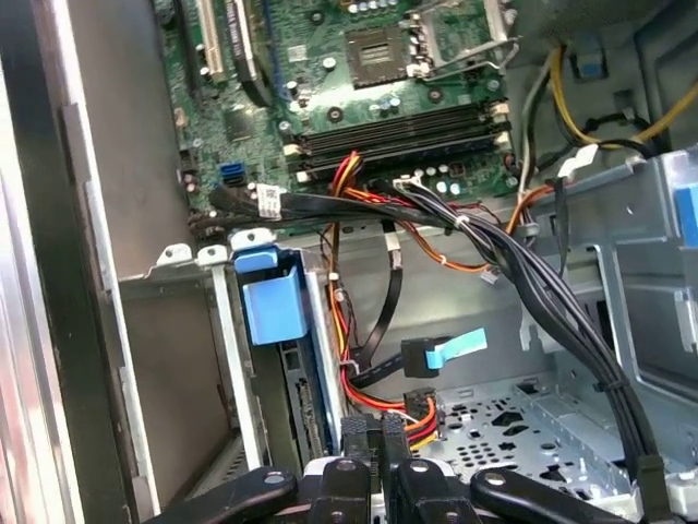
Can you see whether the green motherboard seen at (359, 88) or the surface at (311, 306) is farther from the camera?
green motherboard seen at (359, 88)
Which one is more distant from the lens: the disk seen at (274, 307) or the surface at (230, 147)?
surface at (230, 147)
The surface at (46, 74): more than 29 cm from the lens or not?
no
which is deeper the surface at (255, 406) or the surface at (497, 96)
surface at (497, 96)
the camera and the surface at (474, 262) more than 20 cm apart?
yes
